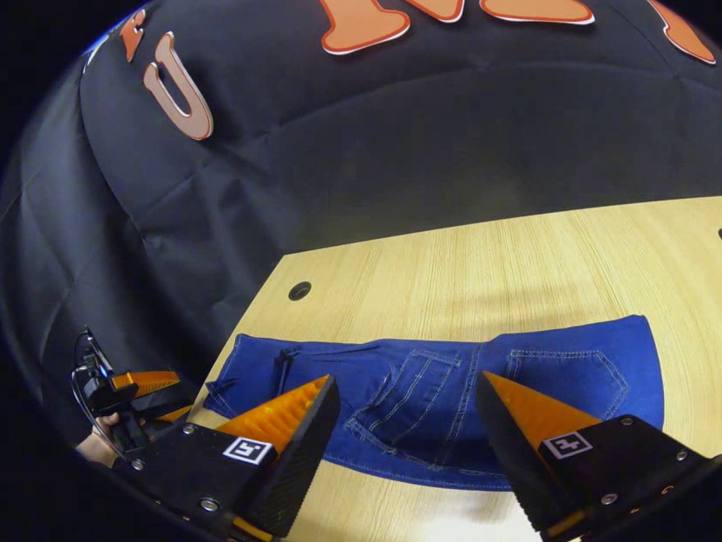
(1) The spot at x=607, y=337 from the blue jeans near x=561, y=368, distance?
Solution: about 62 mm
(2) 100 mm — is the blue jeans near x=561, y=368 closer than that to the camera? (Y/N)
Solution: N
(3) Estimate the distance between the camera and the spot at x=416, y=381.
Solution: about 266 mm
(4) Of the spot at x=607, y=337 and the spot at x=494, y=241, is the latter farther from the camera? (Y/N)
Solution: Y
